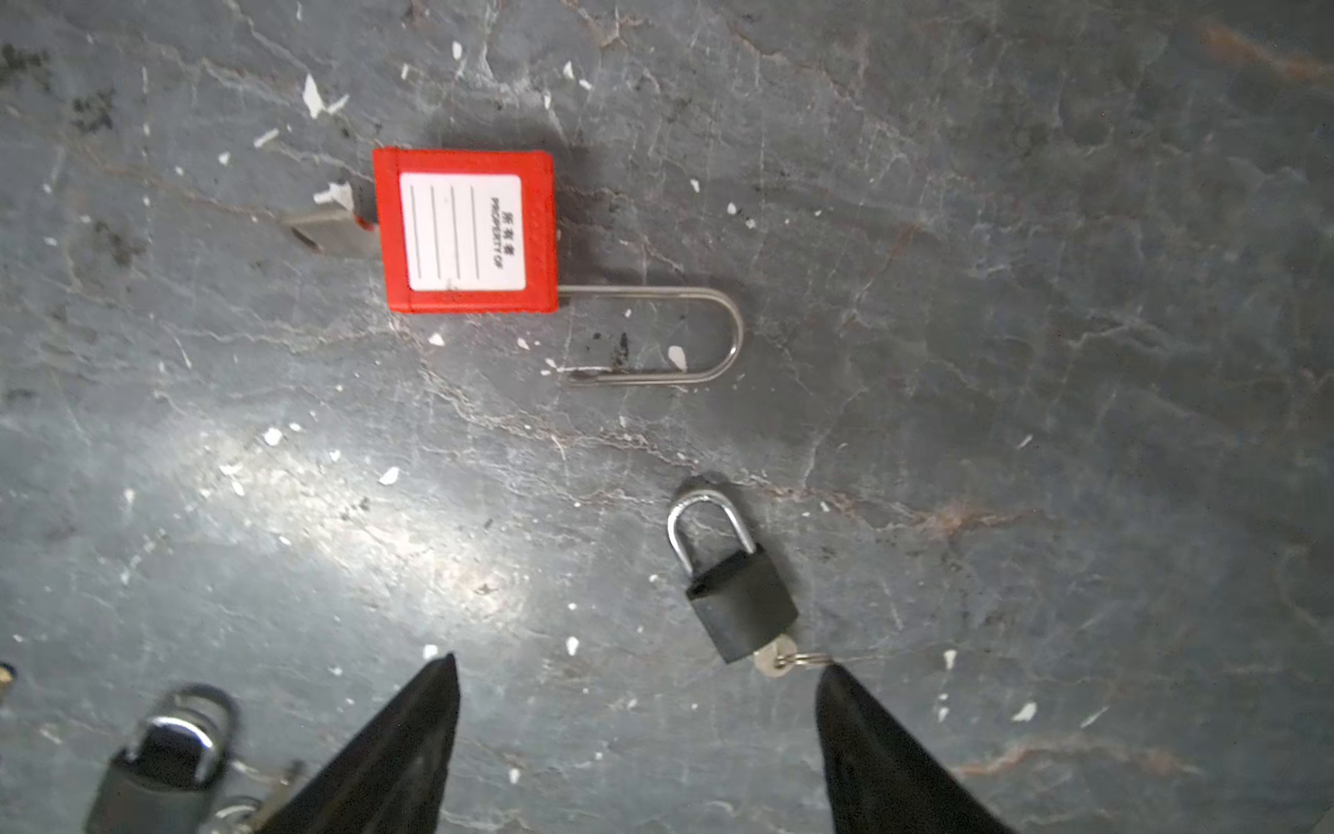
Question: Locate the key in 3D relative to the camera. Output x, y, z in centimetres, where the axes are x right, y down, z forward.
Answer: -8.5, -4.9, 13.1

